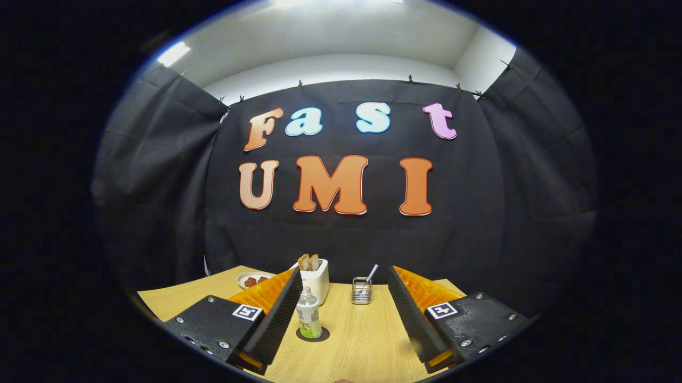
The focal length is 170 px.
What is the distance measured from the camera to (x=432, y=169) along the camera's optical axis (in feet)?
2.488

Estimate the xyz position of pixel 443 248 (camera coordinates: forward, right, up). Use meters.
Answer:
(0.702, 0.461, -0.273)

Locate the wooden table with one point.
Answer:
(367, 346)

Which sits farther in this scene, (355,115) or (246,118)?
(246,118)

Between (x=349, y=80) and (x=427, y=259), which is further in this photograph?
(x=349, y=80)

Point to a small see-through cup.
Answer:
(362, 291)

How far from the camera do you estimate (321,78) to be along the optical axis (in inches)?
40.89

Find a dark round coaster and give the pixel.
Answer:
(324, 335)

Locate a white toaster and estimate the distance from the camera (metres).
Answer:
[316,279], 0.511 metres

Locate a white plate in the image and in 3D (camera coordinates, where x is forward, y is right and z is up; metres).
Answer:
(242, 281), at (0.630, -0.487, -0.450)

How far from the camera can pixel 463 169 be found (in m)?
0.731

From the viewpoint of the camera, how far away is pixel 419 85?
2.833ft

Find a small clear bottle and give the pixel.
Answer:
(308, 315)

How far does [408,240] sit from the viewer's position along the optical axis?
0.732 m

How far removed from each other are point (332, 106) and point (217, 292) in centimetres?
127.5

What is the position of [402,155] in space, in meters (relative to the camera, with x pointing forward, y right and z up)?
(0.785, 0.271, 0.235)

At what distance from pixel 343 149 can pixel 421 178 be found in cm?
40.8

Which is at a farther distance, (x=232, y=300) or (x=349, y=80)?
(x=349, y=80)

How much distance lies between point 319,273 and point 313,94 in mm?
1199

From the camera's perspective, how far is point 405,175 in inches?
30.28

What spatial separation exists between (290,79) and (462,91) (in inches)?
54.99

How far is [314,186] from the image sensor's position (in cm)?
82.9

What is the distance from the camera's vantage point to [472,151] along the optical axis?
73.5 centimetres
